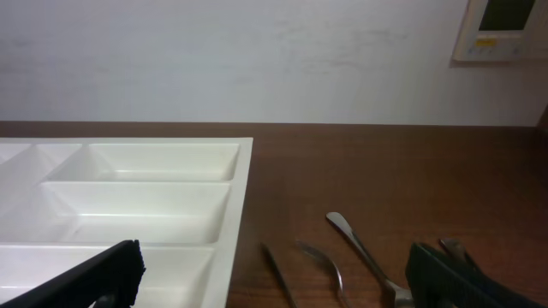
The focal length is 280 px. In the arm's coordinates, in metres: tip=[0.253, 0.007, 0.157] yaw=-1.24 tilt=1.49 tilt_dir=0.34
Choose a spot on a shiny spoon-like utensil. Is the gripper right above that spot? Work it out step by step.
Shiny spoon-like utensil: at (402, 293)
Where the gripper would land: below the picture
Offset right in the picture ≈ 0.122 m
Offset up in the picture ≈ 0.098 m
Picture right, in the arm's axes = (cos(yaw), sin(yaw)) = (cos(-1.24), sin(-1.24)) = (0.325, -0.946)
Picture up, in the arm's axes = (-sin(yaw), cos(yaw)) = (0.946, 0.325)
Move = offset right × picture right + offset up × picture up = 0.122 × (0.325, -0.946) + 0.098 × (0.946, 0.325) = (0.132, -0.084) m
New position = tip + move = (0.253, 0.007) + (0.132, -0.084) = (0.385, -0.077) m
Length of the move = √(0.132² + (-0.084)²) = 0.156 m
Lined up (within 0.02 m)? 0.156 ≥ 0.02, so no
